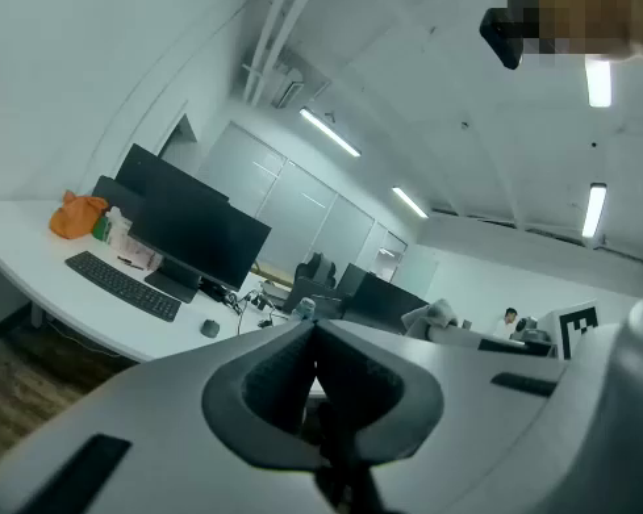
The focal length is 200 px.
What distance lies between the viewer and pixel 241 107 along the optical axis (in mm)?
2562

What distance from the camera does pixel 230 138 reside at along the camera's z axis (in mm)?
2665

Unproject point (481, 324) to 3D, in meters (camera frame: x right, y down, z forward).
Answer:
(3.156, 1.421, 3.374)

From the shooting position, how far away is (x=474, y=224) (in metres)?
4.111

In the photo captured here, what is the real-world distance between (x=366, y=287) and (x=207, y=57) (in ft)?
7.763

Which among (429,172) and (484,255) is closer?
(429,172)

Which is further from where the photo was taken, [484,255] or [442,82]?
[484,255]

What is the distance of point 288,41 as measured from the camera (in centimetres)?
176.7

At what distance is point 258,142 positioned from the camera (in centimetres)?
288.0

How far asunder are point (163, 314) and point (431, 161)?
4.232 metres

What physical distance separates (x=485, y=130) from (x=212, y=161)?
407.1 centimetres

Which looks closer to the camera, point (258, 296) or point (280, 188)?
point (258, 296)

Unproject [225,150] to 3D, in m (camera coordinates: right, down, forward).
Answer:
(-1.538, -1.671, 2.687)

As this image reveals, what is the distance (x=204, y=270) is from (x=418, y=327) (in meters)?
0.813

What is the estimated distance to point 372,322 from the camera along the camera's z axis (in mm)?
1421

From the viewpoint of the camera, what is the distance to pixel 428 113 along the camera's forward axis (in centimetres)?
225.7

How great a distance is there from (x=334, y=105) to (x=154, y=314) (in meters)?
3.845

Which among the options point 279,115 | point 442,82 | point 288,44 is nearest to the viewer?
point 442,82

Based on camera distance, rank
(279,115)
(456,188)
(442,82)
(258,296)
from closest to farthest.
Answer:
1. (258,296)
2. (442,82)
3. (279,115)
4. (456,188)

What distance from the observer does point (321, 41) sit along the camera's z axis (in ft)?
5.588

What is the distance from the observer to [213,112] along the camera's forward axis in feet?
7.506

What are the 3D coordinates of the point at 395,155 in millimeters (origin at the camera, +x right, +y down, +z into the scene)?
(1557, -2056, 3673)

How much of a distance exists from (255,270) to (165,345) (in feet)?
7.855
